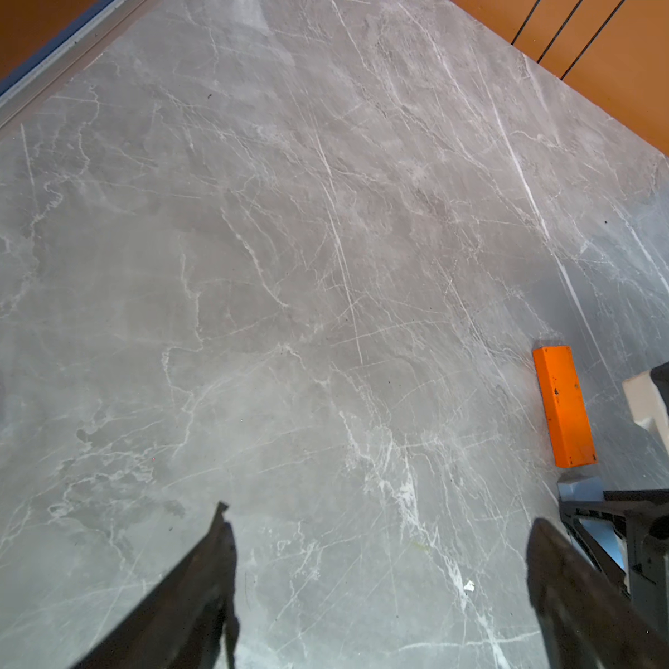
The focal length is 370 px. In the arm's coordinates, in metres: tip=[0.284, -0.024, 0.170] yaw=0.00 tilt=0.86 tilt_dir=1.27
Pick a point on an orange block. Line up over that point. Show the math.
Orange block: at (558, 379)
Going straight down, the gripper lands at: (305, 501)
Offset right in the image ≈ 0.195 m
Offset up in the image ≈ 0.081 m
Image right, in the arm's axes = (cos(yaw), sin(yaw)) = (cos(0.00), sin(0.00)) = (1.000, 0.000)
Image up, in the arm's axes = (-sin(yaw), cos(yaw)) = (0.000, 1.000)
Move = offset right × image right + offset up × image up = 0.195 × (1.000, 0.000) + 0.081 × (0.000, 1.000) = (0.195, 0.081) m
New position = tip + move = (0.284, -0.024) + (0.195, 0.081) = (0.479, 0.057) m
Distance to move = √(0.195² + 0.081²) = 0.211 m
Lined up before the move (within 0.02 m)? 0.211 ≥ 0.02, so no
